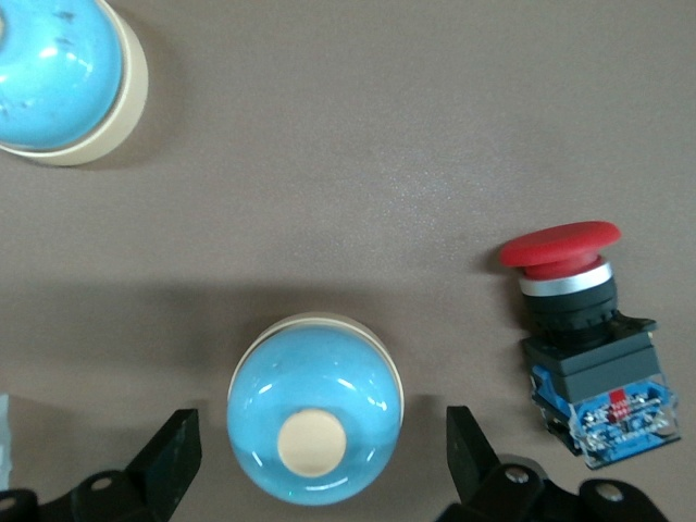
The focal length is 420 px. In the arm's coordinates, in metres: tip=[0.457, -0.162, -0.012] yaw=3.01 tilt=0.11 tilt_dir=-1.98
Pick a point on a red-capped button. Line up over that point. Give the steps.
Red-capped button: at (563, 250)
Spot straight below the gripper: (322, 415)
Offset right in the picture ~ 0.077 m
Offset up in the picture ~ 0.063 m
Picture right, in the arm's axes = (cos(yaw), sin(yaw)) = (cos(3.01), sin(3.01)) = (-0.991, 0.131)
Picture up, in the arm's axes = (-sin(yaw), cos(yaw)) = (-0.131, -0.991)
Move = offset right * picture right + offset up * picture up = 0.077 * (-0.991, 0.131) + 0.063 * (-0.131, -0.991) = (-0.085, -0.052) m
Goal = tip + move = (0.457, -0.162) + (-0.085, -0.052) = (0.372, -0.214) m
Length of the move = sqrt((-0.085)**2 + (-0.052)**2) = 0.100 m
Lined up to begin with (within 0.02 m)? 0.100 >= 0.02, so no
